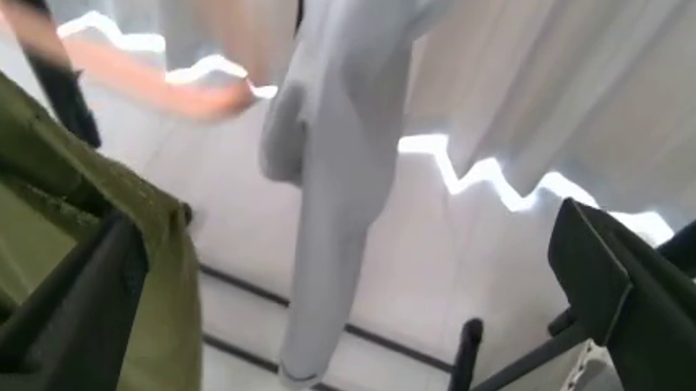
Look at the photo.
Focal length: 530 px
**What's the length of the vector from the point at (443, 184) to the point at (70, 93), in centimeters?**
Roughly 99.2 centimeters

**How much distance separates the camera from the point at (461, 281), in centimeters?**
Roughly 127.9 centimeters

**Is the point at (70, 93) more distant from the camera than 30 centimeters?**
Yes

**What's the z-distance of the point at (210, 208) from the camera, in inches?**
Roughly 47.0 inches

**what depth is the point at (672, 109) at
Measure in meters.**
Roughly 1.032 meters

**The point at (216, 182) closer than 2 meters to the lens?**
Yes

